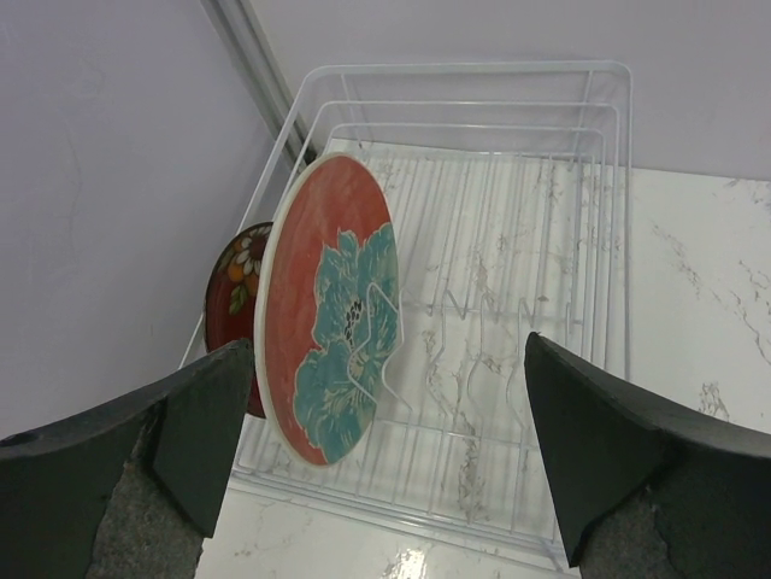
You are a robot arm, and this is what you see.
Which is closer to the fingertips of the gripper in this image, the teal flower seen at [327, 327] or the darker red floral plate seen at [235, 296]?
Answer:
teal flower
To get the dish rack seen at [542, 121] over to the darker red floral plate seen at [235, 296], would it have to go right or left in the image?
Answer:
left
The dish rack seen at [542, 121] stays where it is. Does the darker red floral plate seen at [235, 296] need to move up or down in the image to get there?
Answer:
up
Moving the gripper 70 cm ahead, are its fingertips left short of the dish rack seen at [542, 121]? True or false?
Answer:
false
